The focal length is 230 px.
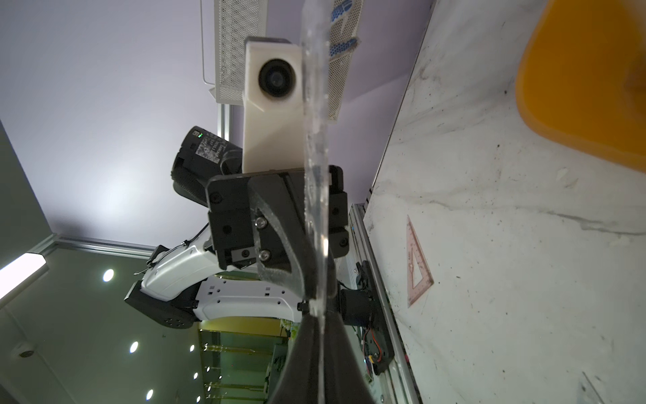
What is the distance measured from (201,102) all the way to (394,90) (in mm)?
476

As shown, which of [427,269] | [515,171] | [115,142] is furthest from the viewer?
[115,142]

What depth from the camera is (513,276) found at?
200mm

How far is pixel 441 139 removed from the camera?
0.33 m

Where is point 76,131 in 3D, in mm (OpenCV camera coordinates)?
(-623, -156, 579)

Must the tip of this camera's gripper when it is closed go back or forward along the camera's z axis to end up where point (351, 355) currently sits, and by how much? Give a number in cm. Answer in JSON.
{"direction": "back", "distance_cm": 2.4}

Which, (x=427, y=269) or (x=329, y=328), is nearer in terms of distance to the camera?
(x=329, y=328)

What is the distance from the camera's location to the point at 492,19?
0.27 m

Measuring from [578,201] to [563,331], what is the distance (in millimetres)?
87

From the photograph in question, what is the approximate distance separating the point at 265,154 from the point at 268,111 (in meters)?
0.03

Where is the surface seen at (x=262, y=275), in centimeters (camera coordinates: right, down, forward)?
(-3.7, 4.9, 15.1)

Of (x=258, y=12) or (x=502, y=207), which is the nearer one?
(x=502, y=207)

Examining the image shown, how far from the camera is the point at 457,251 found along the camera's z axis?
26.7cm

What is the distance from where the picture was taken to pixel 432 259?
311 mm

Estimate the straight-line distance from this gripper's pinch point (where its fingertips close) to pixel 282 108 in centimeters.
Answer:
11.4

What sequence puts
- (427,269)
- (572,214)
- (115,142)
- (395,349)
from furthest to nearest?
(115,142), (395,349), (427,269), (572,214)

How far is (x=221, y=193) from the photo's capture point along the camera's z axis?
146 mm

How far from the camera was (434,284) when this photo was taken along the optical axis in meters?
0.30

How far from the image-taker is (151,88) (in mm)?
539

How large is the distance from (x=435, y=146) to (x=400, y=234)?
149 millimetres

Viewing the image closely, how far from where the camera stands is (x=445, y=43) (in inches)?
13.95

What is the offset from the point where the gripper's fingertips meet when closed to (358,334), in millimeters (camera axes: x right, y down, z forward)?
(88, 236, 411)

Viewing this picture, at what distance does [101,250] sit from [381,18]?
1.04 metres

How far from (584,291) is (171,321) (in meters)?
0.53

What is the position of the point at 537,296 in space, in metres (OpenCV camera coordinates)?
(0.173, 0.074, 0.179)

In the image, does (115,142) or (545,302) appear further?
(115,142)

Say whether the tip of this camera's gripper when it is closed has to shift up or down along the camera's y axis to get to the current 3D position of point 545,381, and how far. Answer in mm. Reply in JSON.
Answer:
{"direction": "down", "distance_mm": 76}
